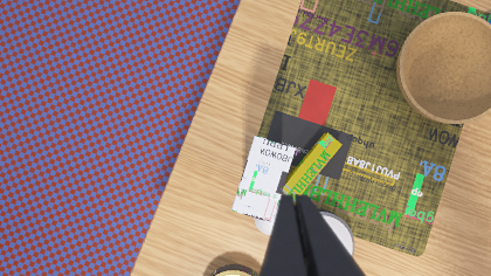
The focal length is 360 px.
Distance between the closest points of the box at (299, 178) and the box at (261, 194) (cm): 1.3 cm
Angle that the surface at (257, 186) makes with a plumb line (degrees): 90°
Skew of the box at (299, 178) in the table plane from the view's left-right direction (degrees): 50°
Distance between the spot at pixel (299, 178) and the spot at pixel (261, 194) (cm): 18.0 cm
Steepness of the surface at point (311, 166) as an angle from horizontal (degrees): 1°
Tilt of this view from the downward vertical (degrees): 3°
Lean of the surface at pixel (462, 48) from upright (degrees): 42°
